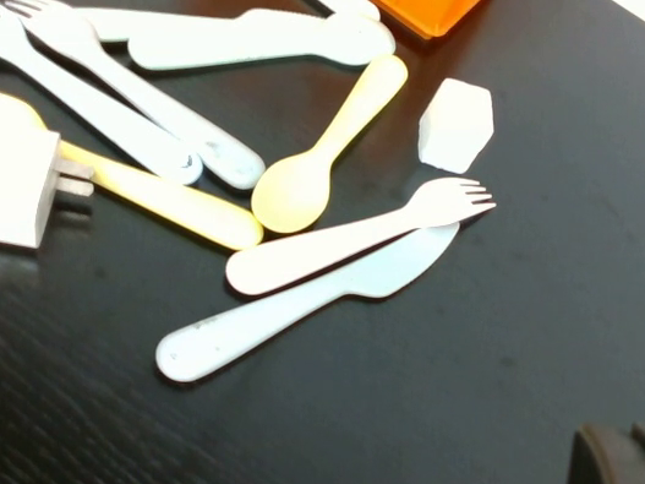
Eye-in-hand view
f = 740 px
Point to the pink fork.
(359, 245)
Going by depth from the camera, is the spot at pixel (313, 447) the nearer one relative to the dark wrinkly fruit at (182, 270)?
Dark wrinkly fruit not found
